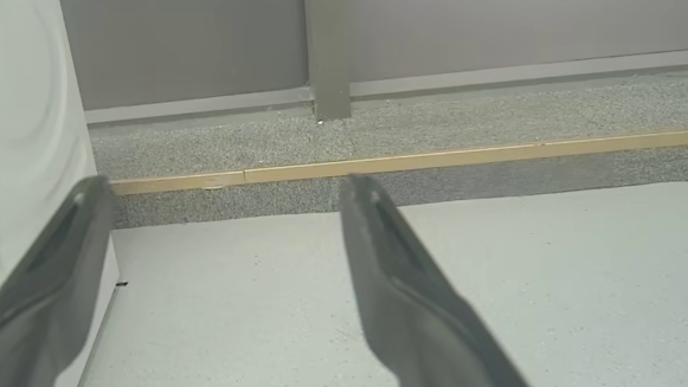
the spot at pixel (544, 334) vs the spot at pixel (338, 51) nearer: The spot at pixel (544, 334)
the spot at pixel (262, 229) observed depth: 1.19 m
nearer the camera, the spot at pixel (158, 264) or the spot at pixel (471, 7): The spot at pixel (158, 264)
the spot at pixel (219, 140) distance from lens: 1.28 m
